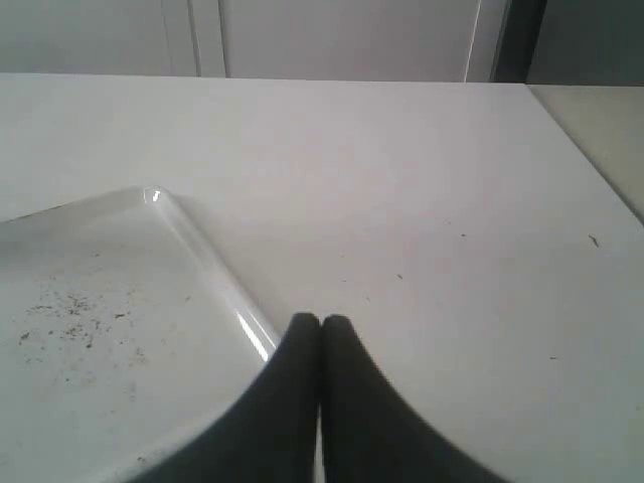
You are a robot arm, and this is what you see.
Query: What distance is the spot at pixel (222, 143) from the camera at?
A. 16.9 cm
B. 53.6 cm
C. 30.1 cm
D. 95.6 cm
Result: B. 53.6 cm
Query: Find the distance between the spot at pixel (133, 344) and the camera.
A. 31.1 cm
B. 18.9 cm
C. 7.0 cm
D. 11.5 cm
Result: A. 31.1 cm
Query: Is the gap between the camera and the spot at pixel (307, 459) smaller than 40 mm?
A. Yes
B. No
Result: B. No
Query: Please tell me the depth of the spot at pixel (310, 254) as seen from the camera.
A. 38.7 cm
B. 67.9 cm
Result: A. 38.7 cm
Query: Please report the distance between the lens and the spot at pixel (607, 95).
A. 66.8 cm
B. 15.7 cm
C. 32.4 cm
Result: A. 66.8 cm
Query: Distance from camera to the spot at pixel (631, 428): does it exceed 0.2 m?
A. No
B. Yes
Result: B. Yes
